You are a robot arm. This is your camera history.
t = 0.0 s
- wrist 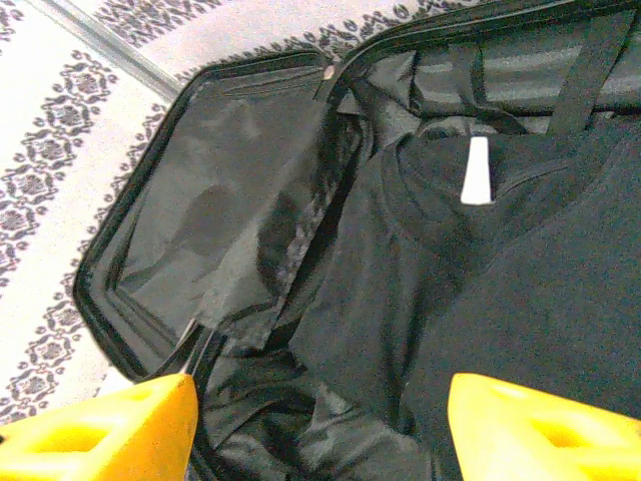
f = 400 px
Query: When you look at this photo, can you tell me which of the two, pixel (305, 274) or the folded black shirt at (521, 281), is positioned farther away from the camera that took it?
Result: It's pixel (305, 274).
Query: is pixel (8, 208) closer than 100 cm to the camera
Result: Yes.
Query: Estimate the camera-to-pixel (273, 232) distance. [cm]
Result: I'd say 33.5 cm.
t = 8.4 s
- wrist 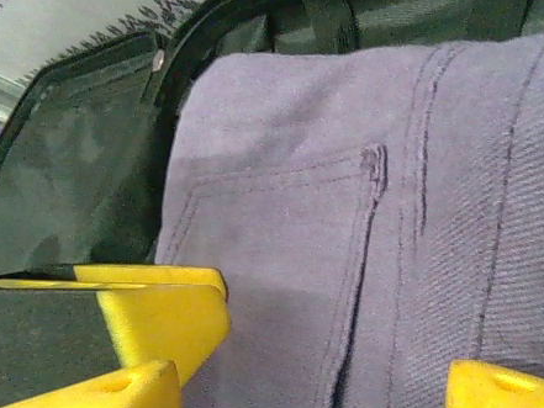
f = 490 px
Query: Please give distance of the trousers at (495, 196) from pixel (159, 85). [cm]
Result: I get 24.1 cm.
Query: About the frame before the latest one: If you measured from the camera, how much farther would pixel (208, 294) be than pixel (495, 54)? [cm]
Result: Approximately 5.0 cm.
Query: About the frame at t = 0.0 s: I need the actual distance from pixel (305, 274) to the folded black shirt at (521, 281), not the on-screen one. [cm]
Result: Just about 18.2 cm.
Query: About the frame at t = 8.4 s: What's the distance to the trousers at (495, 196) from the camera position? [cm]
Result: Its depth is about 9.8 cm.
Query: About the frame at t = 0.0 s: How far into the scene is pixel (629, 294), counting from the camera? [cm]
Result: About 17.3 cm.
